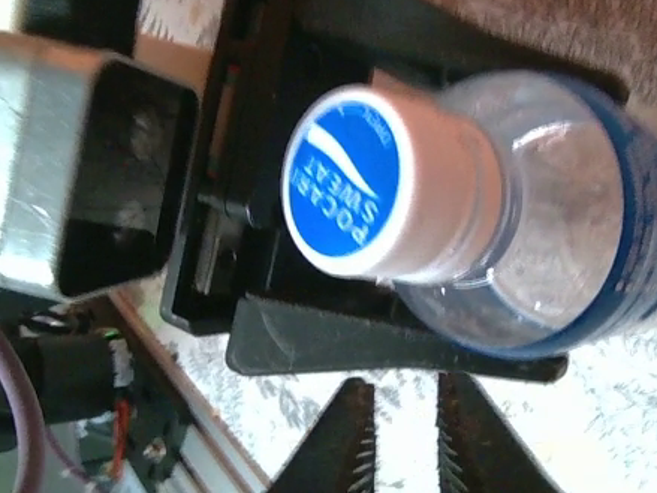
Q: If one person said the cap at (389, 179) is left of the bottle at (530, 221) and another said the bottle at (530, 221) is left of the cap at (389, 179), which claim would be wrong, the second claim or the first claim?
A: The second claim
Q: Suppose the robot picks up the cap at (389, 179), then the bottle at (530, 221). Which way does its hand move between the picks, right or left?
A: Right
